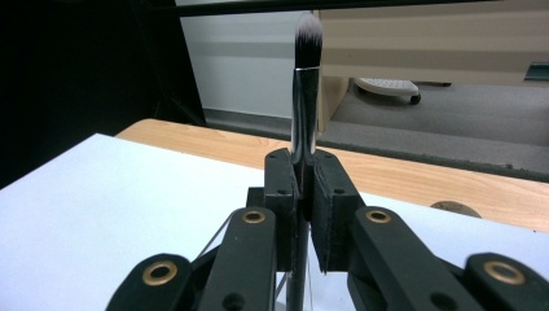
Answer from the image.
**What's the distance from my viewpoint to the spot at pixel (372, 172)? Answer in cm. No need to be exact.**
35 cm

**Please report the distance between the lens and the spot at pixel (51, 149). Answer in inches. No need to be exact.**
45 in

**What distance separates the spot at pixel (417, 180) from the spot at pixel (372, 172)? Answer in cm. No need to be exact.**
5 cm

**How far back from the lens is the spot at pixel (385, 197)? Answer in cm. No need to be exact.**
29 cm

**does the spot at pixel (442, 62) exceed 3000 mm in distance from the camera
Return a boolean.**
false

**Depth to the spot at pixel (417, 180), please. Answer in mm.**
332 mm

